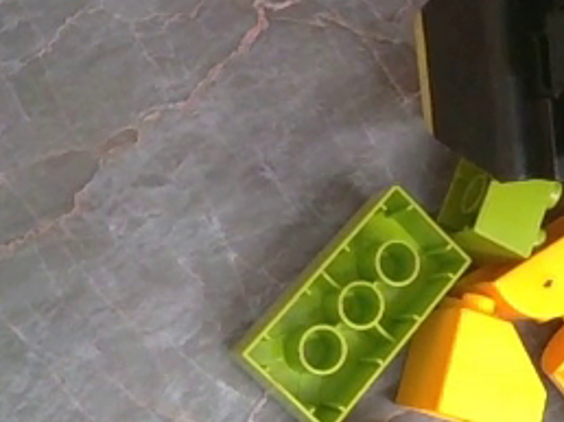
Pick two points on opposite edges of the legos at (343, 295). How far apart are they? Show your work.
Real span ≈ 3.4 cm
Opposite edges: (311, 267), (401, 347)
Apparent span = √((401 − 311)² + (347 − 267)²) = 120 px
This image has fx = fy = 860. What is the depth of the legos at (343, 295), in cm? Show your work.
Distance from the camera = focal length × real span ÷ apparent span = 860 × 3.4 ÷ 120 = 24.4 cm
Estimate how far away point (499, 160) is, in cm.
21.0
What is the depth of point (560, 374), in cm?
25.1
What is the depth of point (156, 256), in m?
0.237
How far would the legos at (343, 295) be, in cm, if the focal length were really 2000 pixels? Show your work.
Distance from the camera = focal length × real span ÷ apparent span = 2000 × 3.4 ÷ 120 = 56.7 cm
